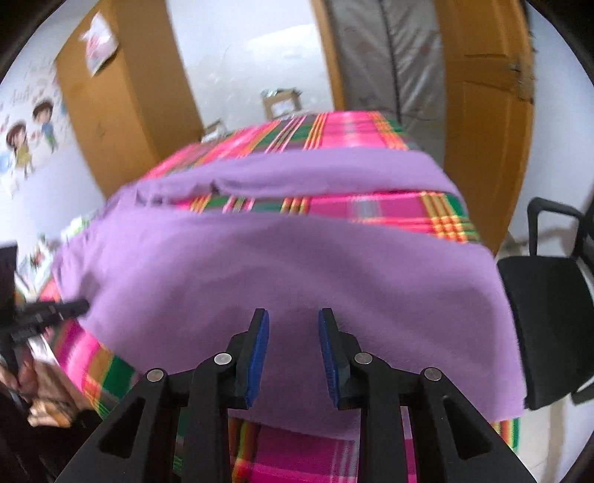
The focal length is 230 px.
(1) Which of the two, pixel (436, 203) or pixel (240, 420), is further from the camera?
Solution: pixel (436, 203)
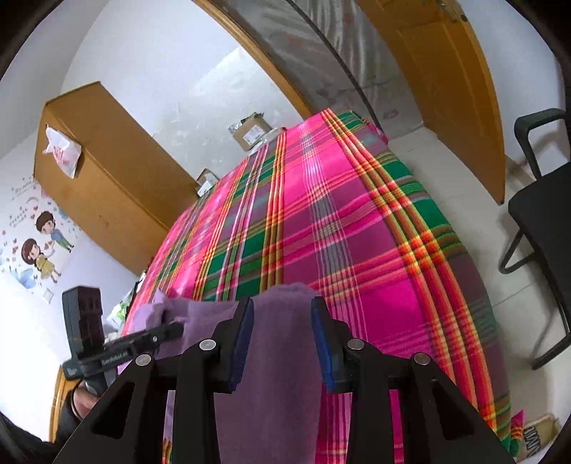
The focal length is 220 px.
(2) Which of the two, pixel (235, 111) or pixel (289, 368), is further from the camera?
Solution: pixel (235, 111)
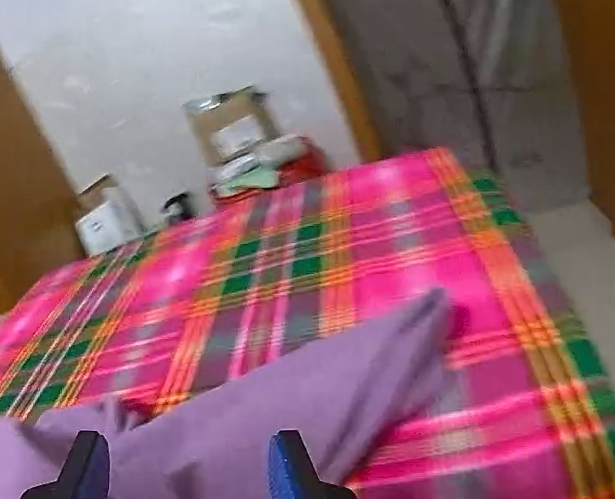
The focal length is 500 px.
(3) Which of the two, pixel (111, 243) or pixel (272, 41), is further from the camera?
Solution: pixel (111, 243)
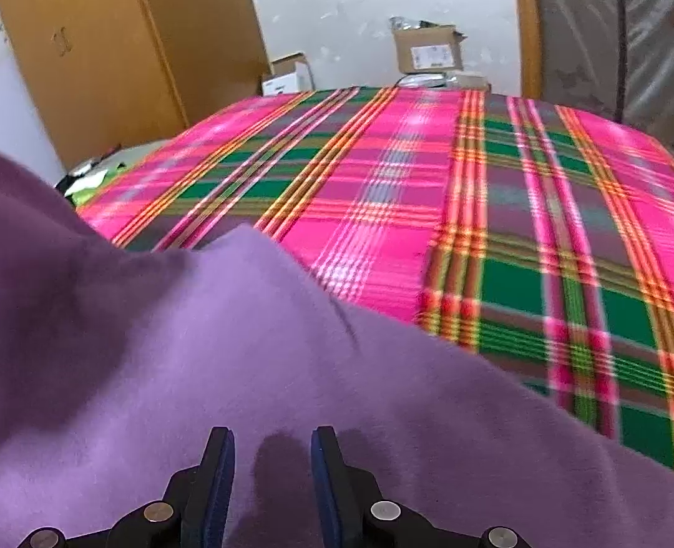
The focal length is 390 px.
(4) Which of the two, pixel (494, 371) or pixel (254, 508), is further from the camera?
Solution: pixel (494, 371)
